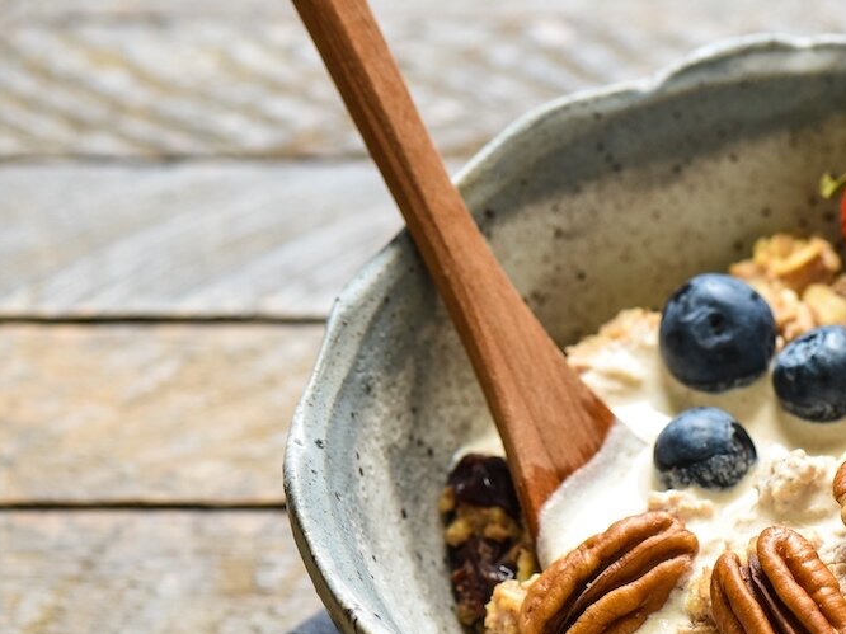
The direct distance between the blueberry @ [715, 333] and the pecan half @ [790, 624] works out to 2.3 inches.
From the camera's viewpoint, the closer of the pecan half @ [790, 624] and the spot at [296, 67] is the pecan half @ [790, 624].
The image puts the blueberry @ [715, 333] at a depth of 14.0 inches.
The range from the camera to the spot at [275, 402] is 16.6 inches.
Checking the spot at [739, 137] against the spot at [23, 191], the one with less depth is the spot at [739, 137].
